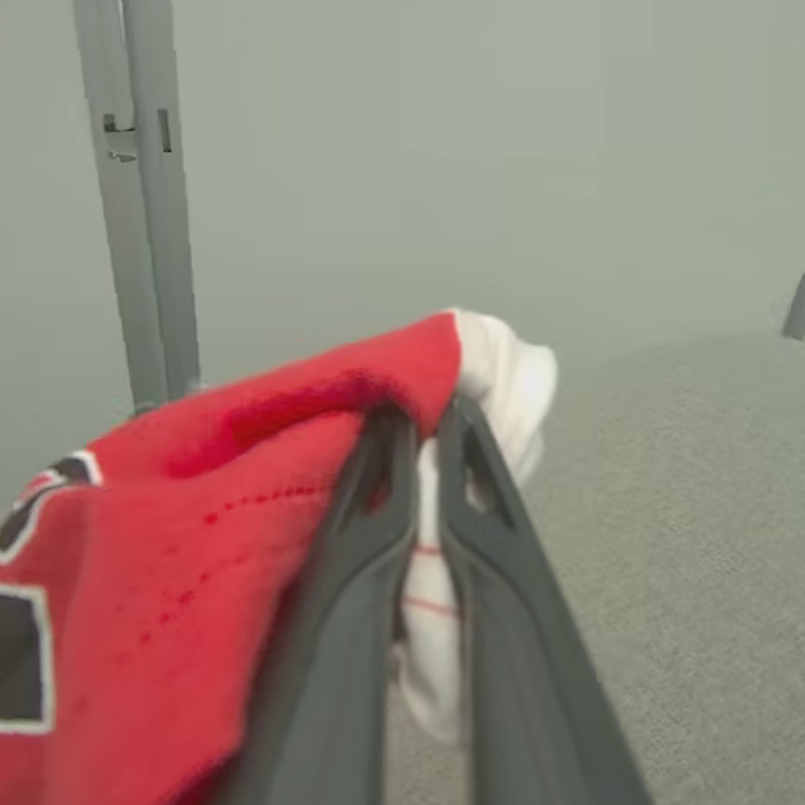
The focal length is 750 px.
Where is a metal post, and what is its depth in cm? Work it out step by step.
Position in the image: (135, 129)
Opposite edges: (93, 133), (181, 126)
Size in the image = √((181 - 93)² + (133 - 126)²) = 88 px
Physical size ≈ 6.9 cm
Depth = focal length × physical size / size in the image = 750 × 6.9 / 88 = 58.8 cm
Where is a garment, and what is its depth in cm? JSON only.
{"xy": [146, 585], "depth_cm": 7.3}
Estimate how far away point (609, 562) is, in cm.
35.8
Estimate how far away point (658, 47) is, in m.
0.810
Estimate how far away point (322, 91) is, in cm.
65.6
